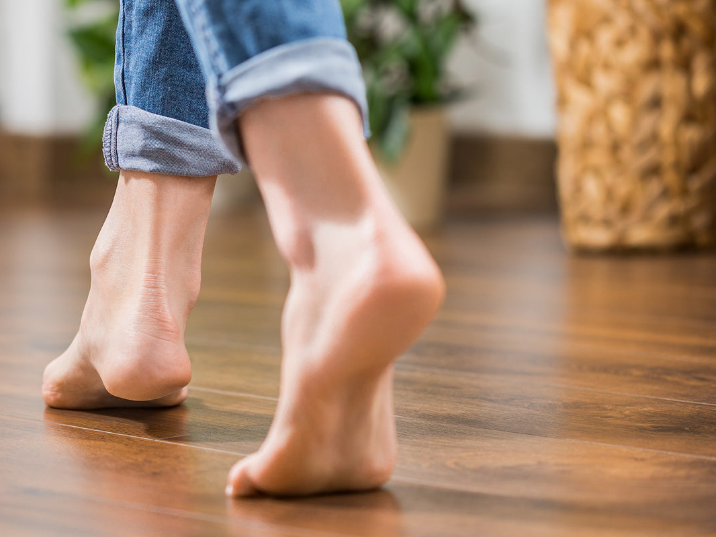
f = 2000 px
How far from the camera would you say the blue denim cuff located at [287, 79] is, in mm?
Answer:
1374
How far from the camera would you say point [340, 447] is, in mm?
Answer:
1453
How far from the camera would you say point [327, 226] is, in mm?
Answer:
1403
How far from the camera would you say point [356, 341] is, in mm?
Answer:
1393
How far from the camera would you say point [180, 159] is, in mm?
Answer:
1712
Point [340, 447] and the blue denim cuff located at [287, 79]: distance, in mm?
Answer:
275
